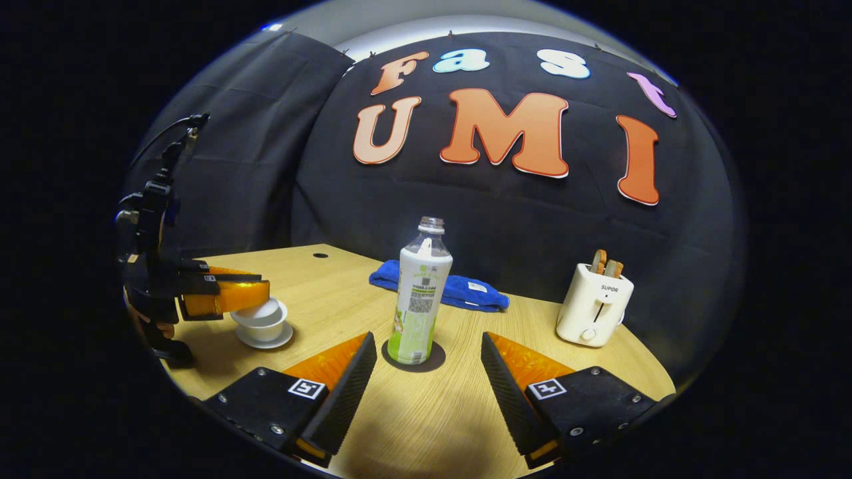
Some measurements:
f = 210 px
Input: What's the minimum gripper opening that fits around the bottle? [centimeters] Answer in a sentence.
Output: Side to side, the width of the bottle is about 5.0 centimetres.
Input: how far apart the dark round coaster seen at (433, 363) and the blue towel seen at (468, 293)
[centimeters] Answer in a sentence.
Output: The distance from the dark round coaster seen at (433, 363) to the blue towel seen at (468, 293) is 24.8 centimetres.
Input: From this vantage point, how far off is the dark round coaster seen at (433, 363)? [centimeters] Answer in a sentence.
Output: Measured from the camera, the dark round coaster seen at (433, 363) is 27.1 centimetres away.
